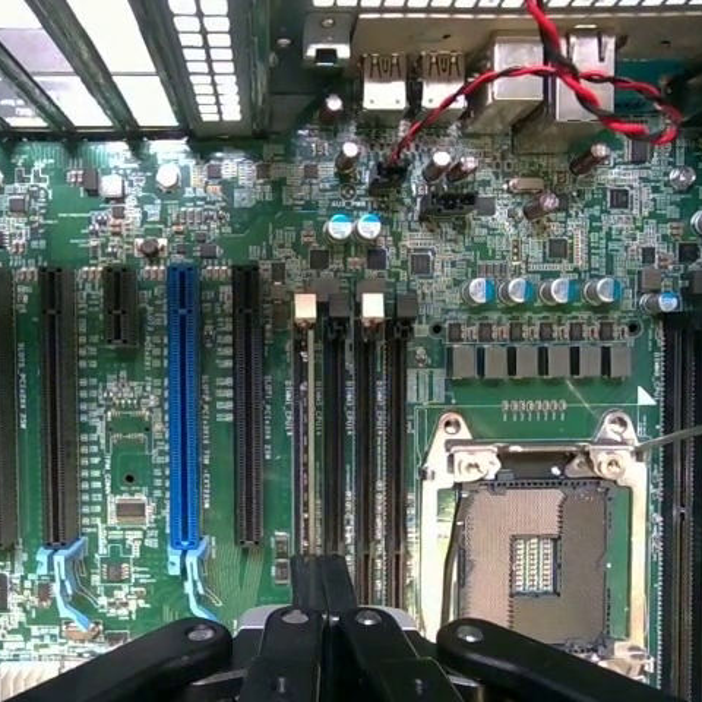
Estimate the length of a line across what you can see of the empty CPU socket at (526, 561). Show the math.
Actual size ≈ 4.9 cm
Edges: (460, 561), (605, 563)
Size in pixels = sqrt((605 - 460)^2 + (563 - 561)^2) = 145 px
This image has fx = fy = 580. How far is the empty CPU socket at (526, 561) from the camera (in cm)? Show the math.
Depth = focal length * actual size / size in pixels = 580 * 4.9 / 145 = 19.6 cm
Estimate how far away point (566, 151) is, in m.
0.190
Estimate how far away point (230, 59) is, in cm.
13.8
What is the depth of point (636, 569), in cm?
19.2
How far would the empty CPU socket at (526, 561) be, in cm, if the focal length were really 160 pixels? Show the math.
Depth = focal length * actual size / size in pixels = 160 * 4.9 / 145 = 5.4 cm
